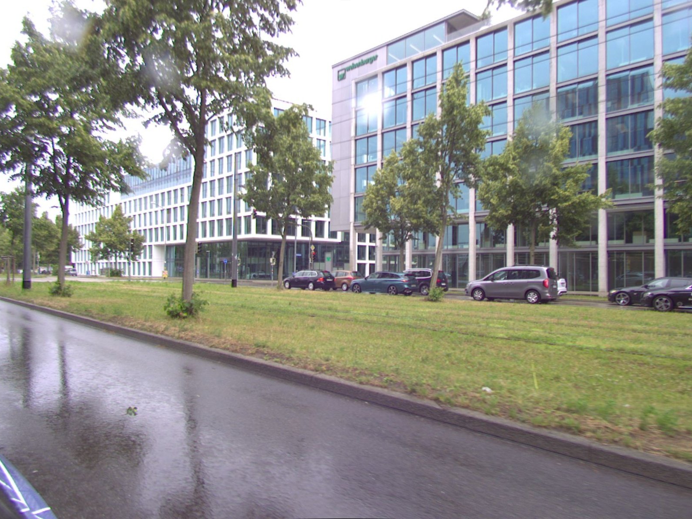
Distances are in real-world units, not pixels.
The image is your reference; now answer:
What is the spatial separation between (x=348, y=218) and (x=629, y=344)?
47.4 m

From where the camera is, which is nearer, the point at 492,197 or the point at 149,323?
the point at 149,323

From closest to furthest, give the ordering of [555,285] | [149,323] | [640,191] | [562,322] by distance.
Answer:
1. [149,323]
2. [562,322]
3. [555,285]
4. [640,191]

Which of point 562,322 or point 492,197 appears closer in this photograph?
point 562,322

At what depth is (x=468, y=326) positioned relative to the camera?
9704 mm

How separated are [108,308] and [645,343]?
12832 mm

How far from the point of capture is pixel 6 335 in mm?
8886

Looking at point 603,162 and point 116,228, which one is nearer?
point 603,162

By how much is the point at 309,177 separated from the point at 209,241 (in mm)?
55728

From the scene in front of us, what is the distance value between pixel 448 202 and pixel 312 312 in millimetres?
8944

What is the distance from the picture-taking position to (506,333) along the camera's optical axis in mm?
8803

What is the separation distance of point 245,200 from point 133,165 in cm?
966

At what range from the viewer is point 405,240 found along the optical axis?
33969 millimetres

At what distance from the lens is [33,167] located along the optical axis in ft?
53.9

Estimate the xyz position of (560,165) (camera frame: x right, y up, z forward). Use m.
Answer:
(13.20, 5.59, 26.40)

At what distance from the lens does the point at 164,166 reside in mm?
8673

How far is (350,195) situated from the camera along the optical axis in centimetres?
5286

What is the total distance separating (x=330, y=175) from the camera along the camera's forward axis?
82.3ft

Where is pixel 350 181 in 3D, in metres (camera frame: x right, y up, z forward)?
(0.63, 9.37, 52.91)

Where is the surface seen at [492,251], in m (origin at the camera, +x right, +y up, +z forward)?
(14.48, 0.75, 42.48)

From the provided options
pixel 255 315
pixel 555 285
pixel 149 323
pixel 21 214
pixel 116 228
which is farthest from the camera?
pixel 116 228

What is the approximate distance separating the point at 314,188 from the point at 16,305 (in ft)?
47.5

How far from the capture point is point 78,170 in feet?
58.4
